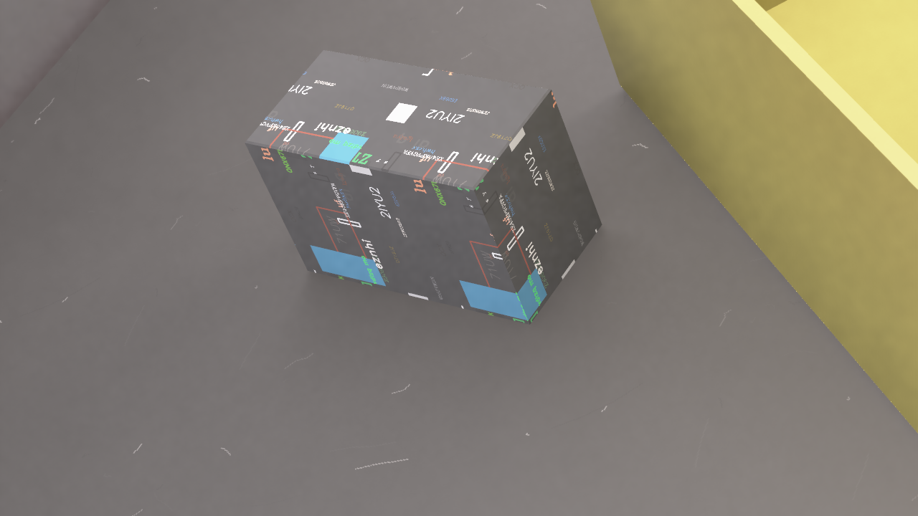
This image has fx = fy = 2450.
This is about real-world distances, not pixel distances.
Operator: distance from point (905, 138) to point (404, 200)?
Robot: Approx. 21.1 centimetres.
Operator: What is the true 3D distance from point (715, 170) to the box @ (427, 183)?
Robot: Approx. 12.2 centimetres.
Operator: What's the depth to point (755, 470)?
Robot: Approx. 92.6 centimetres.
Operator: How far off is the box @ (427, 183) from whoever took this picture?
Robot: Approx. 98.5 centimetres.
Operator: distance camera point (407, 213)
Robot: Approx. 101.0 centimetres.
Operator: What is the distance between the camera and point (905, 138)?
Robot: Approx. 102.4 centimetres.
